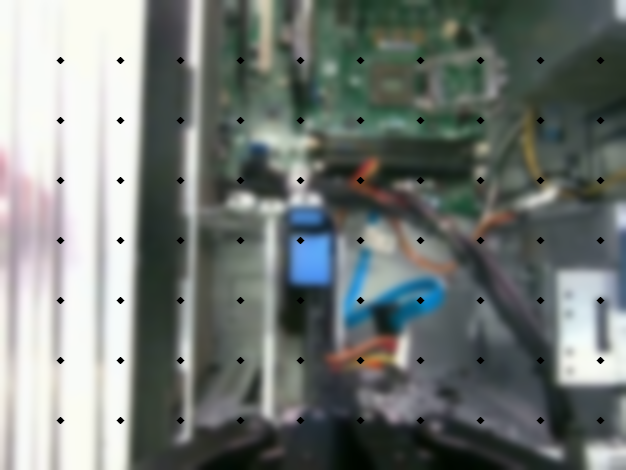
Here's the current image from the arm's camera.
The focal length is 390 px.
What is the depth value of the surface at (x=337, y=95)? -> 35.5 centimetres
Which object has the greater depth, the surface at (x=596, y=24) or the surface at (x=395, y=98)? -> the surface at (x=395, y=98)
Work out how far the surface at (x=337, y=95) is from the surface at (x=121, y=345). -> 30.3 centimetres
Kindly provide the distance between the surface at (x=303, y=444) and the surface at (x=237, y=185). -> 23.0 centimetres
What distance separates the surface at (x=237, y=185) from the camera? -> 30.0 centimetres
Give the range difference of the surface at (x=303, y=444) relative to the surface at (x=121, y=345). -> -25.9 centimetres
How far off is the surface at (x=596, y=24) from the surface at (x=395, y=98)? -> 15.4 centimetres
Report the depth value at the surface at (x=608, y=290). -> 20.6 centimetres
